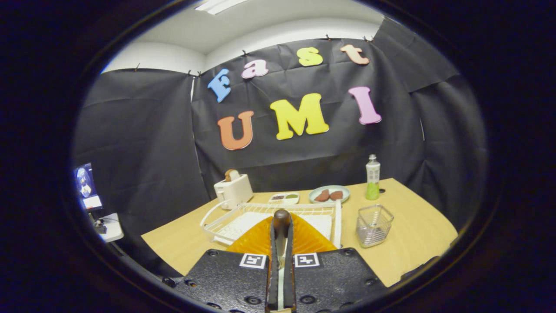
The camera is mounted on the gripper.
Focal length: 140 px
How long would a straight line from the surface at (231, 114) to the surface at (259, 107) be (mm)? A rough figure will do. Digits only.
Answer: 228
Which is the far one, the surface at (374, 117) or the surface at (302, 229)?
Answer: surface at (374, 117)
How far back from the lens is the surface at (168, 129) (mm)? A rough figure will do. Digits only.
Answer: 797
Is the surface at (348, 105) more in the foreground than the surface at (259, 107)? Yes or no?
Answer: Yes
Distance of the surface at (395, 143) from the lens (mm)? A rough figure will do. Digits only.
Answer: 711
